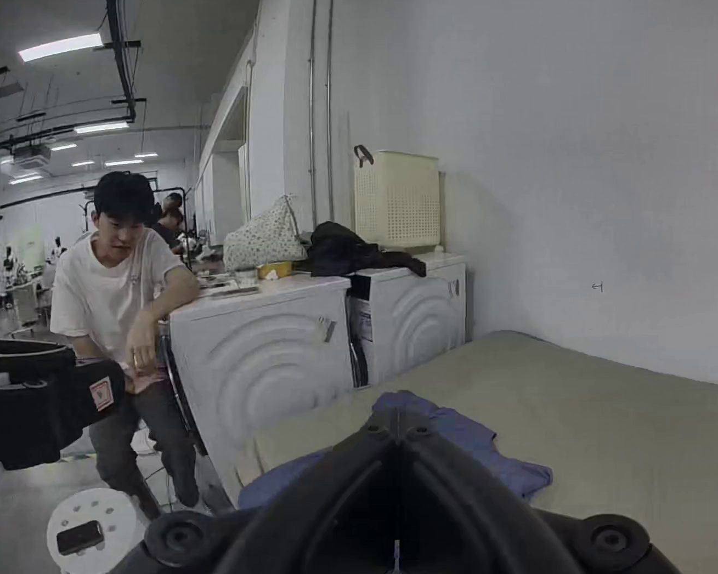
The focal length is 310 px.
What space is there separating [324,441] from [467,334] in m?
1.105

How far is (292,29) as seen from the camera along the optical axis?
154.6cm

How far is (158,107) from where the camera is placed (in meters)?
5.532

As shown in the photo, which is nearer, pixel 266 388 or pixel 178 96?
pixel 266 388

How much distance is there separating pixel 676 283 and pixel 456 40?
1584 millimetres

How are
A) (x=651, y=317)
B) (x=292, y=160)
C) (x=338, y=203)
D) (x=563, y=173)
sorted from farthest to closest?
(x=338, y=203)
(x=292, y=160)
(x=563, y=173)
(x=651, y=317)

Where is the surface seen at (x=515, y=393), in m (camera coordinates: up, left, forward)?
(-0.327, -0.458, 0.817)

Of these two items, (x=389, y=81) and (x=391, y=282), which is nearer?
(x=391, y=282)

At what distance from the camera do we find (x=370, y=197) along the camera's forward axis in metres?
1.394

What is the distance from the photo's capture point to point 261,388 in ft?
2.953

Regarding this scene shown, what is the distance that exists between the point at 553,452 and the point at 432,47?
6.479ft

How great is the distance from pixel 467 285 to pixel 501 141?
74.8 centimetres

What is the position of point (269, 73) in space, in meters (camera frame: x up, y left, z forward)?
(1.494, 0.686, 1.831)

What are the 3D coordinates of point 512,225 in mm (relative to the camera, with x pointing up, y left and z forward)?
(280, -684, 1267)

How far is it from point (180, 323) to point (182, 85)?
23.189ft

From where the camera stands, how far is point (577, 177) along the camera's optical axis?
37.88 inches

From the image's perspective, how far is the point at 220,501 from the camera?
1.020 metres

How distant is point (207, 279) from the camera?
1.110 metres

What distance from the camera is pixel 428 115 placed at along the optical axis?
1.559m

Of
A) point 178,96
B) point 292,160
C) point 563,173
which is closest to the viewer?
point 563,173

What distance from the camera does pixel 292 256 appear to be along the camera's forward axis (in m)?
1.117

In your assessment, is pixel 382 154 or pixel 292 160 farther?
pixel 292 160

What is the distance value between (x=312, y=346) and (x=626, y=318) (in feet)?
3.776
